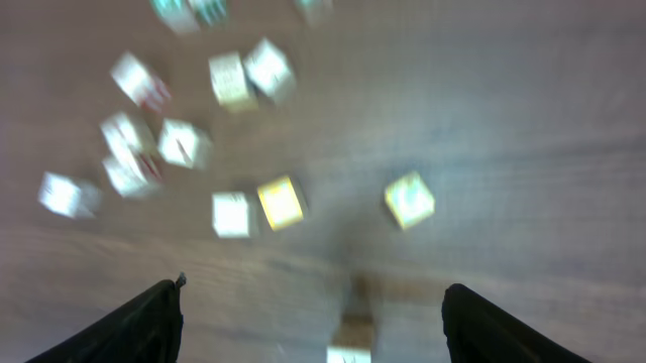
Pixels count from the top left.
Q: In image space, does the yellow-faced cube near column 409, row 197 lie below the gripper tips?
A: No.
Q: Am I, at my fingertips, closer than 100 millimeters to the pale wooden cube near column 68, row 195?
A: no
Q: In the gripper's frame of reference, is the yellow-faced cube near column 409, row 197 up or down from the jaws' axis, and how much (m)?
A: It's 0.047 meters down.
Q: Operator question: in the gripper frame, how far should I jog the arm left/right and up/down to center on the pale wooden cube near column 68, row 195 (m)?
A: It's 0.249 meters left and 0.074 meters down.
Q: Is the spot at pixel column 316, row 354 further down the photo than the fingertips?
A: Yes.
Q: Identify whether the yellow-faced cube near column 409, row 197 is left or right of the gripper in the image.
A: I'm going with right.
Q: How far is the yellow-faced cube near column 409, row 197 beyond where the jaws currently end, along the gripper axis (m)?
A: Around 0.156 meters forward.
